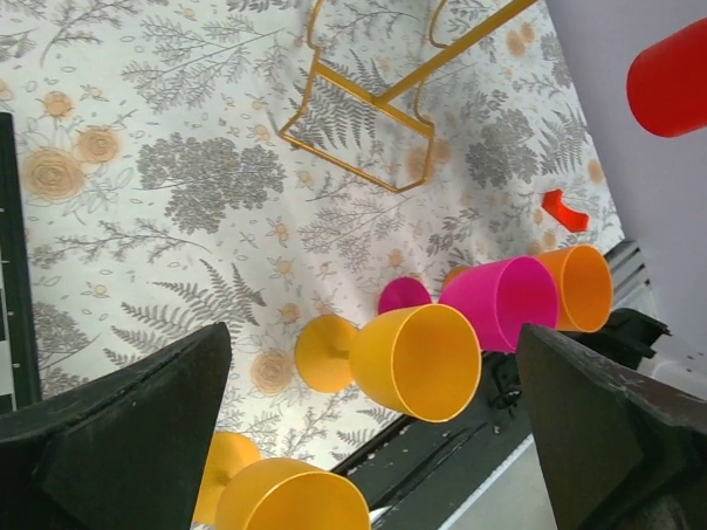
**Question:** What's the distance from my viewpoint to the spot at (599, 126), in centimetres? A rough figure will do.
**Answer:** 80 centimetres.

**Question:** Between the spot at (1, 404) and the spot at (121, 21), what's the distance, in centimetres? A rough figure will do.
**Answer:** 31 centimetres.

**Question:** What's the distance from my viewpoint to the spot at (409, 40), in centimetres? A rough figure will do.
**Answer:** 60 centimetres.

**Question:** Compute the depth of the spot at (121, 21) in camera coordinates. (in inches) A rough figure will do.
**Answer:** 17 inches.

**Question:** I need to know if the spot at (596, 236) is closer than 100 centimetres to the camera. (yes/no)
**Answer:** Yes.

